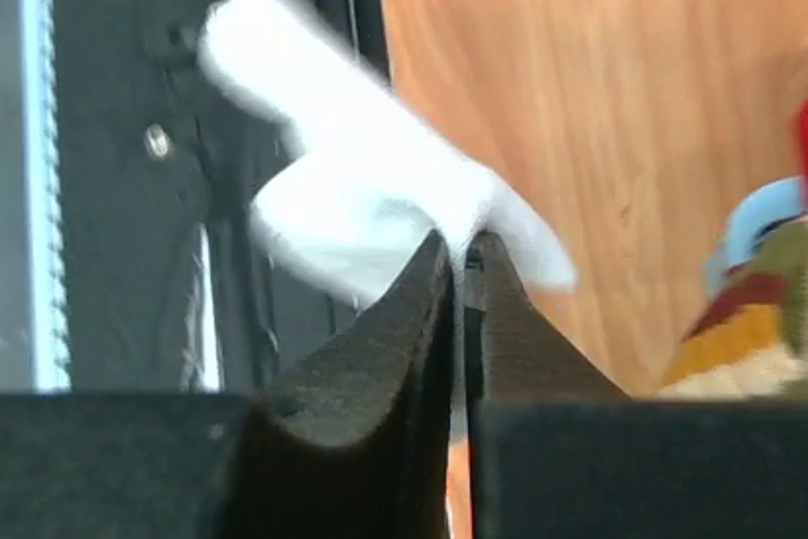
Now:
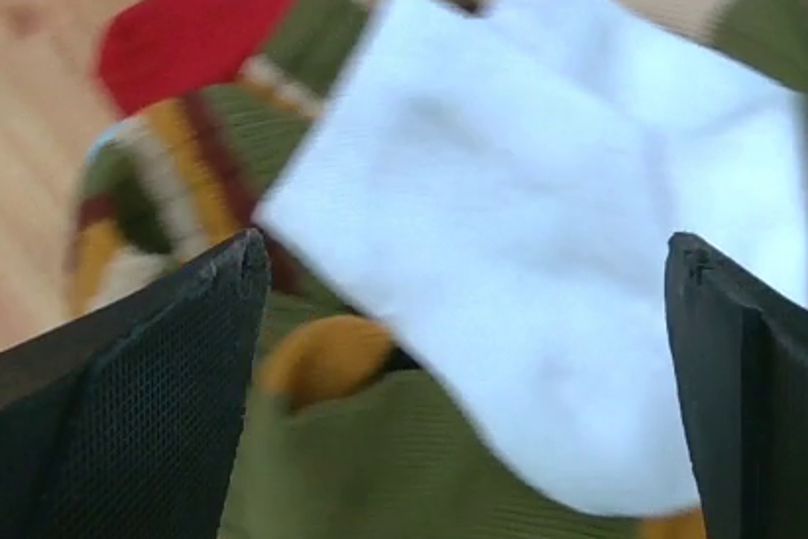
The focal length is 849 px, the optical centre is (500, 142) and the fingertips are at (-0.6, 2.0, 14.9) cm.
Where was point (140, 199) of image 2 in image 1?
[799, 288]
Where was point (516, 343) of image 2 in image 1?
out of view
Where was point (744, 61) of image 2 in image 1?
out of view
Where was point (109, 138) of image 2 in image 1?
out of view
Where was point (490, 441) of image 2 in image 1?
out of view
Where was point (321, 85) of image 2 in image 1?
out of view
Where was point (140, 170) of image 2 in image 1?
out of view
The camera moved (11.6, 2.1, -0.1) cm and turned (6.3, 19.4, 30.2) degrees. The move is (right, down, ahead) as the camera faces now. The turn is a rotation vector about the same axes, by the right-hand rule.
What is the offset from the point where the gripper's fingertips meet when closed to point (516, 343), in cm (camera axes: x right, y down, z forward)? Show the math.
Same point in image 1: out of view, so can't triangulate
Depth ≈ 20.1 cm
Right of the camera = (x - centre x) * depth / focal length = (516 - 500) * 20.1 / 849 = 0.4 cm
Down from the camera = (y - centre y) * depth / focal length = (343 - 142) * 20.1 / 849 = 4.8 cm
Offset = (right, down, depth) - fingertips = (0.4, 4.8, 20.1) - (-0.6, 2.0, 14.9) = (1.0, 2.8, 5.2) cm
Between the fingers? no
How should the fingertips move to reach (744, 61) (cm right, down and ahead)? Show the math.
Same point in image 1: out of view, so can't triangulate
Depth ≈ 23.6 cm
Right of the camera = (x - centre x) * depth / focal length = (744 - 500) * 23.6 / 849 = 6.8 cm
Down from the camera = (y - centre y) * depth / focal length = (61 - 142) * 23.6 / 849 = -2.3 cm
Offset = (right, down, depth) - fingertips = (6.8, -2.3, 23.6) - (-0.6, 2.0, 14.9) = (7.4, -4.3, 8.7) cm
Between the fingers? no
